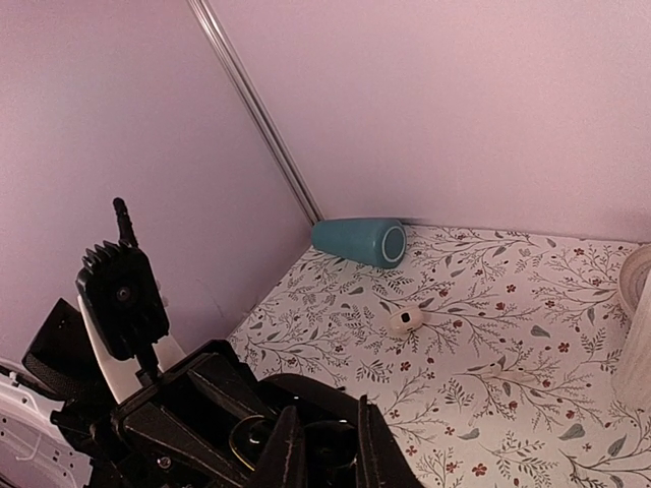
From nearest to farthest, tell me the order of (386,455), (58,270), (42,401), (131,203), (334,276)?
1. (386,455)
2. (42,401)
3. (58,270)
4. (131,203)
5. (334,276)

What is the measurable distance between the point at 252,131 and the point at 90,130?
15.21 inches

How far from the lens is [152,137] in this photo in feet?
2.047

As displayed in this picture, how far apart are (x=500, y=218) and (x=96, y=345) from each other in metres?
0.647

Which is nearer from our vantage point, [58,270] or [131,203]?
[58,270]

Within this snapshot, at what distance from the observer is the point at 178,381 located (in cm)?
15.8

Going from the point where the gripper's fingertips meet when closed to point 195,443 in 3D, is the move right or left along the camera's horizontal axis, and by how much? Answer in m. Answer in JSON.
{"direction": "left", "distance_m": 0.055}

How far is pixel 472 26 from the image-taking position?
0.405 m

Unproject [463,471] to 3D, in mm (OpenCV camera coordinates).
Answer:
(162, 271, 327)

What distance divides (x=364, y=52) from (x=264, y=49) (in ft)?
0.801

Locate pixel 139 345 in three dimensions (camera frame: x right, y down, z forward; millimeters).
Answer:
(-90, 50, 146)

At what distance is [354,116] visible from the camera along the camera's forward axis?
2.150ft

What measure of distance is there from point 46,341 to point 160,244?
52.1 centimetres

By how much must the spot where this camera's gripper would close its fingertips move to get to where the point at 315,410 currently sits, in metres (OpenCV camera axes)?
(-0.005, 0.003, 0.012)

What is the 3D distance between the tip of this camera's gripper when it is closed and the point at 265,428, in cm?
3.0

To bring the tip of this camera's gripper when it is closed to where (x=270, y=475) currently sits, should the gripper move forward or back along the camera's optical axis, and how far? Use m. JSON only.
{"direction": "back", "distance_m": 0.034}

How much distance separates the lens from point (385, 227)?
634mm

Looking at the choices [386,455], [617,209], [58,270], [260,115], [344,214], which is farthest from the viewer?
[344,214]

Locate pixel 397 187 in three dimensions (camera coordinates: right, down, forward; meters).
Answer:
(0.149, -0.116, 0.718)

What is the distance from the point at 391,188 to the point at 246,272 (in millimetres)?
392

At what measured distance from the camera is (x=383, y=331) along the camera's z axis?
1.838 ft

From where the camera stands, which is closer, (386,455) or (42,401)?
(386,455)

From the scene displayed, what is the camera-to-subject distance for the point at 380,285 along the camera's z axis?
65.0 cm

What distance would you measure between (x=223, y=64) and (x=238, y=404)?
78.0 centimetres

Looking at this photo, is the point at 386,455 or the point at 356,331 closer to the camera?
the point at 386,455

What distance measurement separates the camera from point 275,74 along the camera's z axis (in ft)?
2.276

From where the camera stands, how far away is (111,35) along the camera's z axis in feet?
1.702
